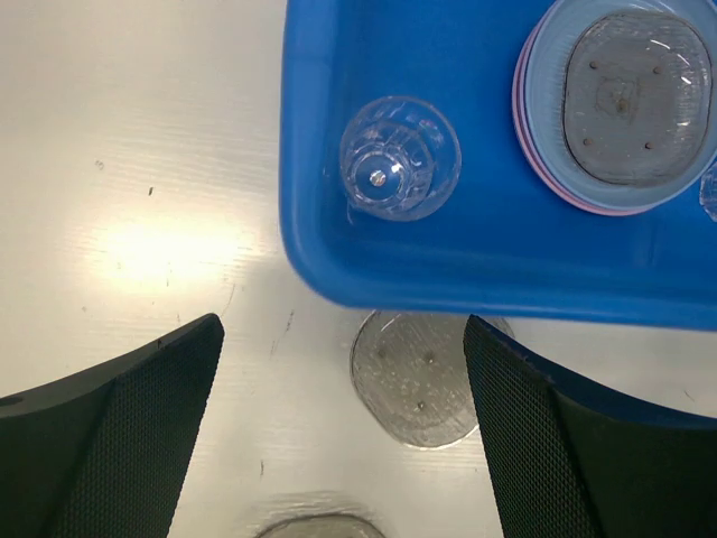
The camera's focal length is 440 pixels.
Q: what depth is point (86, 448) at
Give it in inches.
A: It's roughly 3.0in from the lens.
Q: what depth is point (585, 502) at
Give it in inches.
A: It's roughly 2.7in from the lens.
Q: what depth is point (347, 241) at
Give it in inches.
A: It's roughly 14.8in from the lens.
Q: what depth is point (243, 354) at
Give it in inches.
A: It's roughly 14.7in from the lens.
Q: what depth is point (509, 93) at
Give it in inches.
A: It's roughly 15.6in from the lens.
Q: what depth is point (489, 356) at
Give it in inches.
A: It's roughly 4.7in from the lens.
